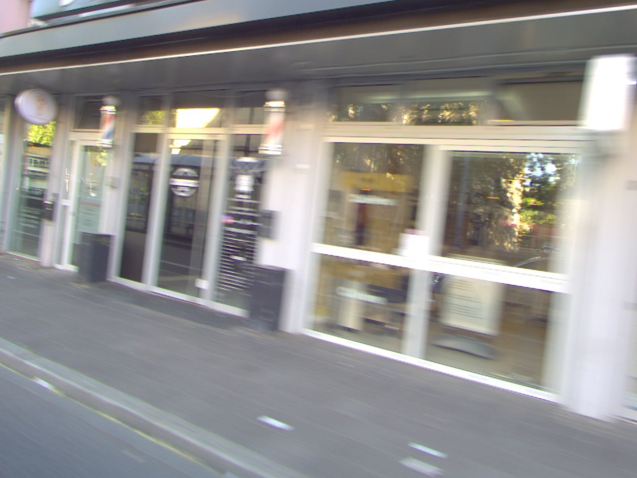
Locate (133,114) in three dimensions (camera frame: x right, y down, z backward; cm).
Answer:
(-288, -187, -767)

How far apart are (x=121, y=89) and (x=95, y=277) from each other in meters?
2.81

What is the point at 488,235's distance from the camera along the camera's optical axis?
32.8 feet

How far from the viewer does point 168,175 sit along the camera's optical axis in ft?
23.6

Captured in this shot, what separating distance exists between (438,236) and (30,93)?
23.6 ft

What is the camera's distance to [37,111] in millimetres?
8290

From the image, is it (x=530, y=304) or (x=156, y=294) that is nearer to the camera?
(x=156, y=294)

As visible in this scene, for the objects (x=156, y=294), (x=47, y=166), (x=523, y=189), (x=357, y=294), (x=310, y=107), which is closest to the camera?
(x=310, y=107)

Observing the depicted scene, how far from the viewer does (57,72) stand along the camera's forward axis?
22.9 feet

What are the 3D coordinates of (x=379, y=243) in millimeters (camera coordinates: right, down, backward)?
(939, 75, -7297)

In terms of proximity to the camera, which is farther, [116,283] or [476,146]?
[116,283]

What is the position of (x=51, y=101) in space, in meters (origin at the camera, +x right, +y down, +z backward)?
(-4.55, -2.26, -8.44)

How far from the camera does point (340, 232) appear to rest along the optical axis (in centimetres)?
598

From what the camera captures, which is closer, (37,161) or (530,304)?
(530,304)

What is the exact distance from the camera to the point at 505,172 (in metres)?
10.0

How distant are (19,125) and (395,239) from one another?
7.43 metres

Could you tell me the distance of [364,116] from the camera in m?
6.49

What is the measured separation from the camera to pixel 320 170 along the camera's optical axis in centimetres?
568

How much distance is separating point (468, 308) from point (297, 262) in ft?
7.21

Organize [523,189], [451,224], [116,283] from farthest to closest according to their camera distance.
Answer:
[451,224] > [523,189] > [116,283]

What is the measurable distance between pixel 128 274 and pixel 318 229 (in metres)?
3.51

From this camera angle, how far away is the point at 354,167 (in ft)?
21.0

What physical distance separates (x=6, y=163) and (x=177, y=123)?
456cm
